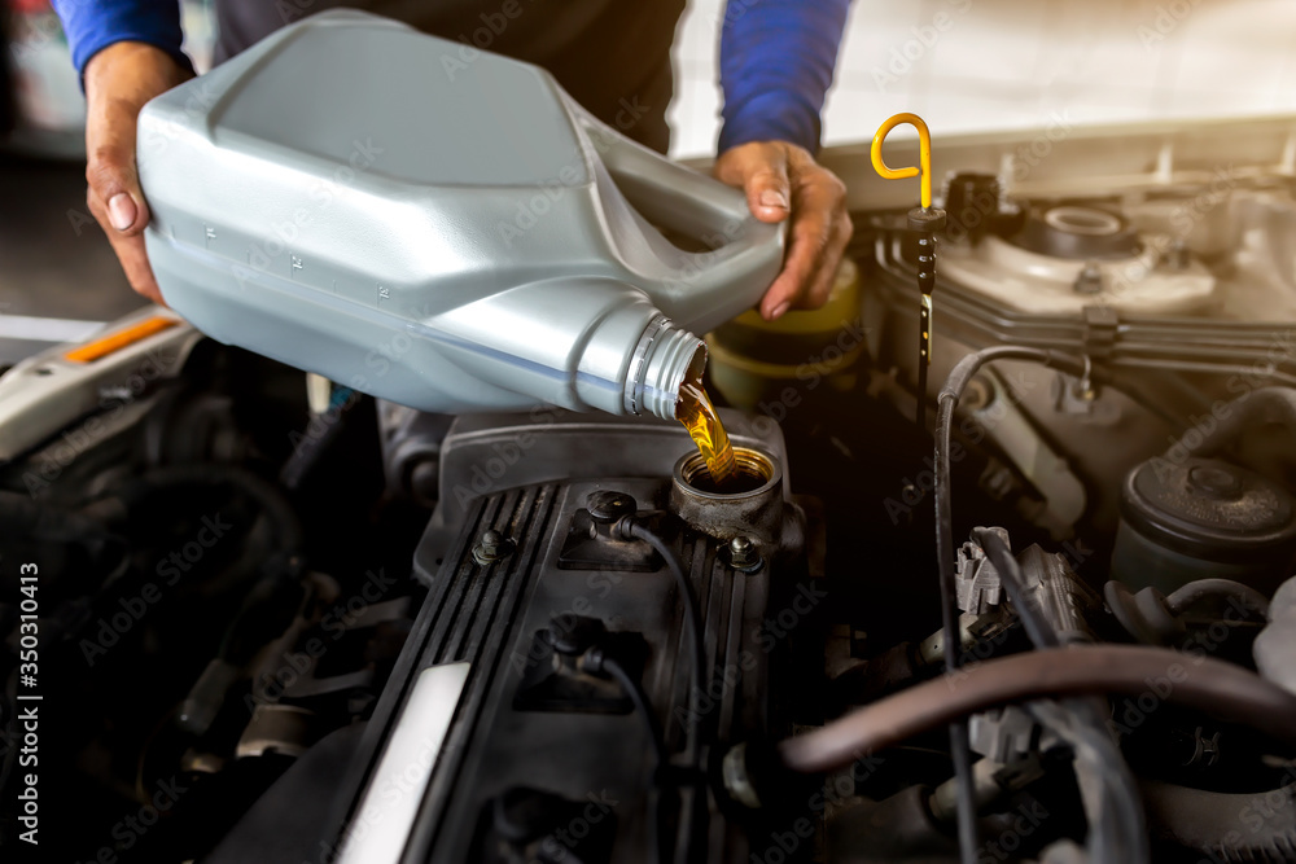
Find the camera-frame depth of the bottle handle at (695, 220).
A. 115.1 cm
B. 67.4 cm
B
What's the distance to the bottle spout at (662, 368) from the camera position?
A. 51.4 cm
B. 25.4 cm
A
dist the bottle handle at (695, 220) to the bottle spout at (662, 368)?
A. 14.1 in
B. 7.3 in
B
